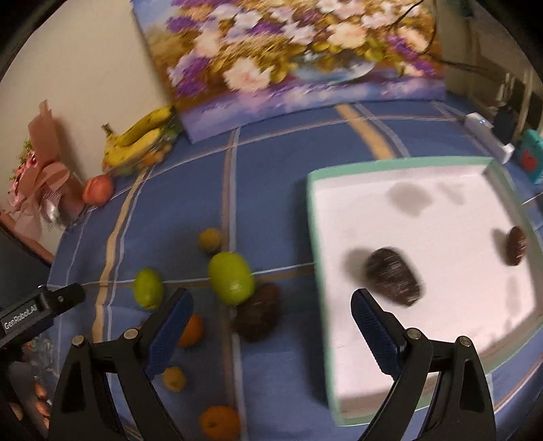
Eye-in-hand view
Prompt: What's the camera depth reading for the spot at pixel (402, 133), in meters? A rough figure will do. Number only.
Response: 0.24

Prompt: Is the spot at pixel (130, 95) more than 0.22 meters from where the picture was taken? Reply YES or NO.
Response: YES.

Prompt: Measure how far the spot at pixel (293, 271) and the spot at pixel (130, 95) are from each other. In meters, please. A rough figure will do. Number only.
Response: 0.51

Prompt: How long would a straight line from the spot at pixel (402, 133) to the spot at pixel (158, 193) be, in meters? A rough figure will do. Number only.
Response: 0.41

